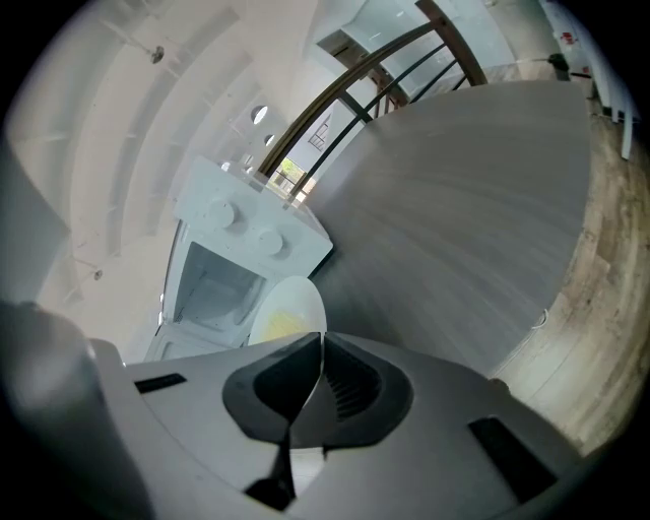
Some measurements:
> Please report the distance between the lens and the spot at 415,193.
7.7 in
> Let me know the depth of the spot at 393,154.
11.5 in
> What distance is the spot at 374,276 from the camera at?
7.4 in
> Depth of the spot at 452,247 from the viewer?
5.0 in
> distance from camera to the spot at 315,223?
11.7 in
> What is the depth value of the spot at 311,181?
32.2 in
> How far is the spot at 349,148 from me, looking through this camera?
23.3 in
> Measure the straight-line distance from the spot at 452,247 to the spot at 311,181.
33.0 in
